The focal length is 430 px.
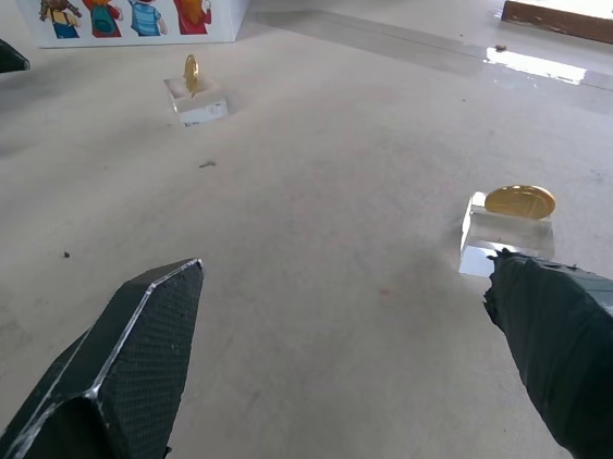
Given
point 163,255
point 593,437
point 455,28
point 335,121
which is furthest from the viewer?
point 455,28

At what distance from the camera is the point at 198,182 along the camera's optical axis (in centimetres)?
21.1

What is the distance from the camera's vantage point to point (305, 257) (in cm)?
17.1

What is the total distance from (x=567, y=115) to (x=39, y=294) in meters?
0.269

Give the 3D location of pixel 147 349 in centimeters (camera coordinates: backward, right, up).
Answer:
(-7.1, -2.6, -2.0)

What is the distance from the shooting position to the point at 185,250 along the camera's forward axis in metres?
0.178

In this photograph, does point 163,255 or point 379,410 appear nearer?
point 379,410

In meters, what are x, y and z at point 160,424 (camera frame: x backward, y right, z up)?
(-0.072, -0.025, -0.033)

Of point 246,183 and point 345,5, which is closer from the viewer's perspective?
point 246,183

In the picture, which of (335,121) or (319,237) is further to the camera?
(335,121)

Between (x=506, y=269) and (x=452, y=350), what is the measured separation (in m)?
0.053

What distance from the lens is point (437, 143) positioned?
22.5cm

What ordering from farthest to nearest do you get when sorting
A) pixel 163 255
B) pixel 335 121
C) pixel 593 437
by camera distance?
1. pixel 335 121
2. pixel 163 255
3. pixel 593 437

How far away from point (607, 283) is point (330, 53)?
27.5 centimetres

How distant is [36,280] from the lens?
0.559ft

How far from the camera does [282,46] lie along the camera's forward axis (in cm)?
32.6

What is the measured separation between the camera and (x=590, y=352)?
67mm

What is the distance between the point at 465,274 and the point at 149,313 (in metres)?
0.122

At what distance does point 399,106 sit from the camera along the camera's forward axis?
25.4 centimetres

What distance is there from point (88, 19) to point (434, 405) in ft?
1.180

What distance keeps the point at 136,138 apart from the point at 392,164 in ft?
0.466

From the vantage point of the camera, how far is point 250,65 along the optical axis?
0.303m

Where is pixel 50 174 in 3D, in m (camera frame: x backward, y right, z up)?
(-0.222, -0.132, 0.028)
